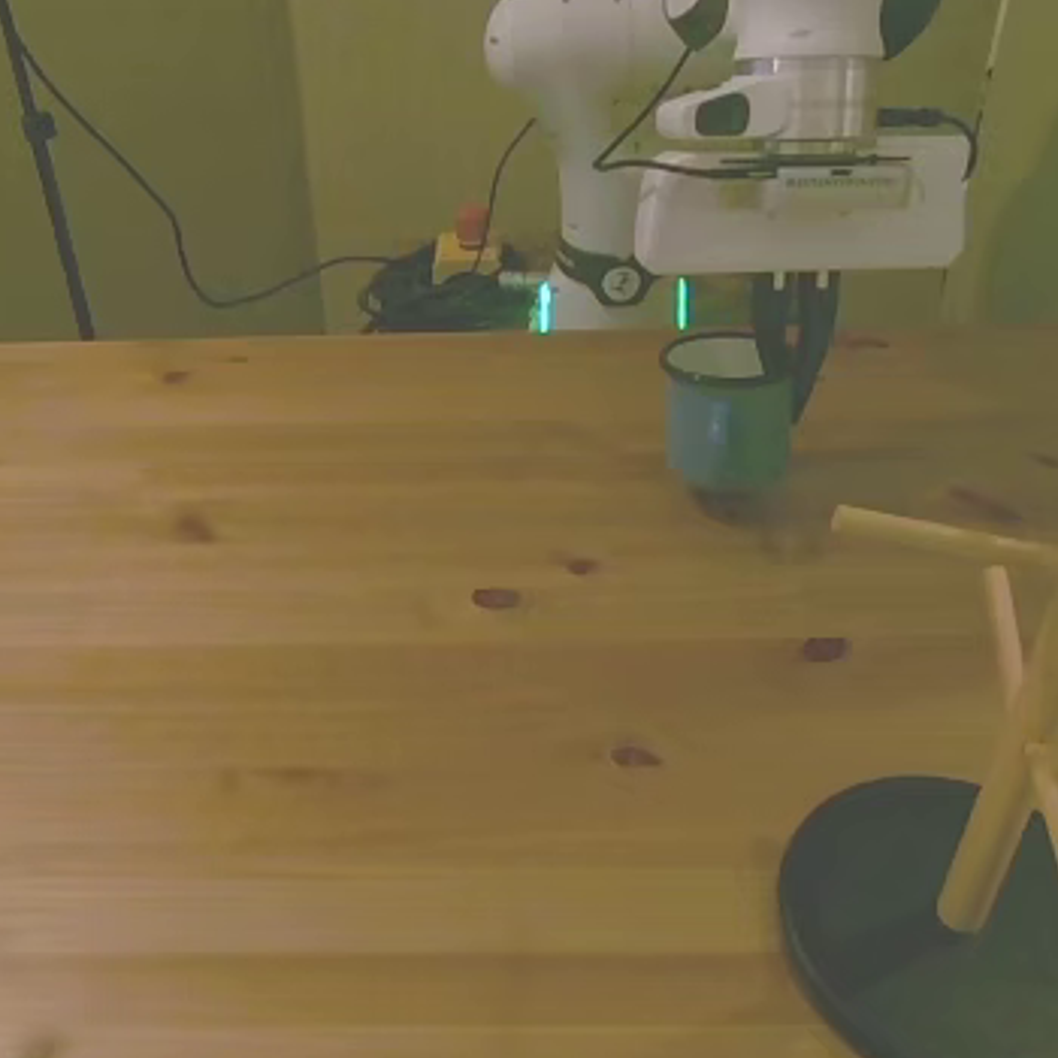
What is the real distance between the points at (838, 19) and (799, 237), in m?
0.126
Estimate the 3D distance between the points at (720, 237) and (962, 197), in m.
0.147
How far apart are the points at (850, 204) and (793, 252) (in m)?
0.044
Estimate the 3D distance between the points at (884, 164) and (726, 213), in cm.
9.7
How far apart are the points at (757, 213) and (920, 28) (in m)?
0.185
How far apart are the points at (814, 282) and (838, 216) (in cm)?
4.3
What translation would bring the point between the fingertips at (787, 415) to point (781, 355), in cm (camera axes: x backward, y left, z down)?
2.2, 1.0, -3.8
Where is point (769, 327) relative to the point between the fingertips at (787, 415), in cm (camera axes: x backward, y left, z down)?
2.7, 1.9, -5.5
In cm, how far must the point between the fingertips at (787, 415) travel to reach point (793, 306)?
7.4
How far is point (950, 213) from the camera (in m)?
0.719
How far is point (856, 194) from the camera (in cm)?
71.8
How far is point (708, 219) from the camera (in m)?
0.717
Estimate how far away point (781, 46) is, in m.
0.677
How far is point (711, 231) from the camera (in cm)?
71.9
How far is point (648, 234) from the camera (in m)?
0.717
